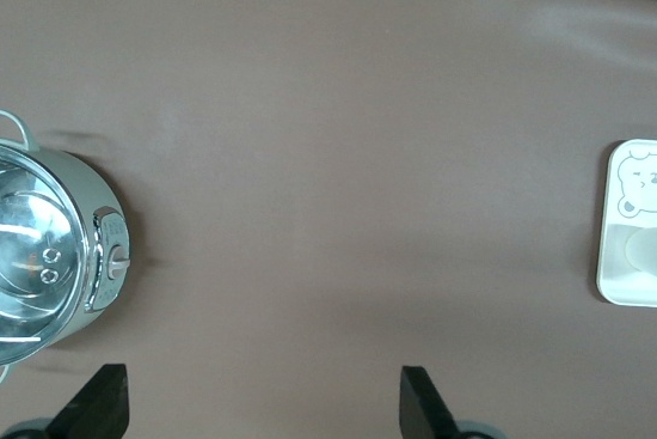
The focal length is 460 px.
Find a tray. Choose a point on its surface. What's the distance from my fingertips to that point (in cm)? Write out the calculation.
Where the fingertips would meet: pixel (263, 391), depth ≈ 16.4 cm
Tray: pixel (628, 281), depth ≈ 62.1 cm
Ahead = object depth - fingertip depth = 62.1 - 16.4 = 45.7 cm
Right of the fingertips ≈ 46.5 cm
Down from the fingertips ≈ 2.7 cm
Total distance = √(ahead² + right² + down²) = √(45.7² + 46.5² + 2.7²) = 65.3 cm
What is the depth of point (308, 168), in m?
0.618
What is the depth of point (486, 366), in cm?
63.1
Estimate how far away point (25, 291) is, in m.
0.557
